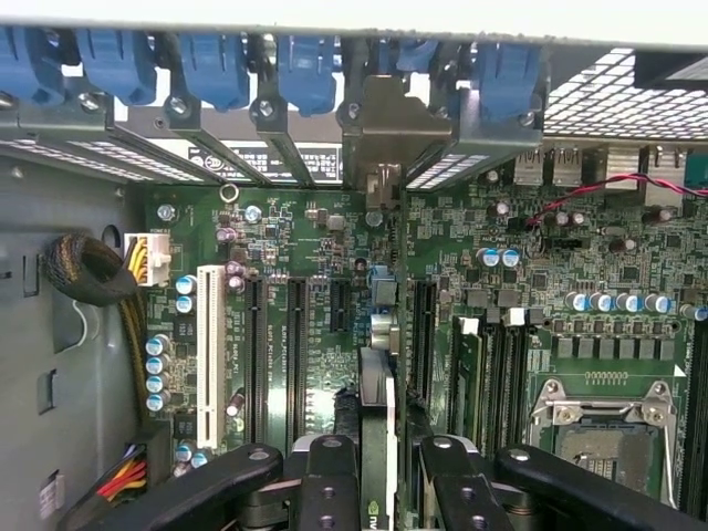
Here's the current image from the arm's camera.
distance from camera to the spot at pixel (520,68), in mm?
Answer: 86 millimeters.
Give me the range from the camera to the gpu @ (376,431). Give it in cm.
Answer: That's 12.9 centimeters.
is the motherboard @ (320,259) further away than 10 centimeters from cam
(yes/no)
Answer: yes
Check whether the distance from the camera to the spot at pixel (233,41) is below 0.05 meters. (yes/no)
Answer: no
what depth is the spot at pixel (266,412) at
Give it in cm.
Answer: Around 21.5 centimeters.
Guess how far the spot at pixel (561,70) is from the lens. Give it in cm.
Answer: The camera is 10.7 centimeters from the spot at pixel (561,70).
